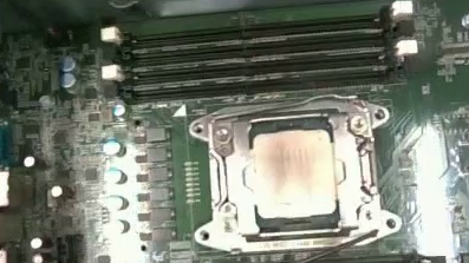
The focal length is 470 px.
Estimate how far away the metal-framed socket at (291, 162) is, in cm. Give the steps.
True span ~ 7.6 cm
Endpoints: (285, 103), (300, 249)
Span in the image = sqrt((300 - 285)**2 + (249 - 103)**2) = 147 px
Distance = focal length * true span / span in the image = 470 * 7.6 / 147 = 24.3 cm
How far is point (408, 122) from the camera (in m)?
0.243
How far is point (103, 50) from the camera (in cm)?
24.3
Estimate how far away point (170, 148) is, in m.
0.251
